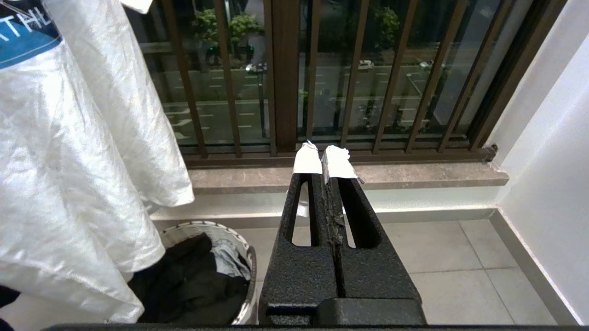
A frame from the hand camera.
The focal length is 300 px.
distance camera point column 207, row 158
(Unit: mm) The depth is 1081 millimeters.
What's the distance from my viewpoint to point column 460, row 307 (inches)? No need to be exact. About 39 inches.
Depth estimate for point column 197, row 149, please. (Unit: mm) 1087 millimeters from the camera.
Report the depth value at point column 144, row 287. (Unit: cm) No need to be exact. Around 76 centimeters.
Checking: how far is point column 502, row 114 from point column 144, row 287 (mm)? About 1231 millimeters, straight-line.
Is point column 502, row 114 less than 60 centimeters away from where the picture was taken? No
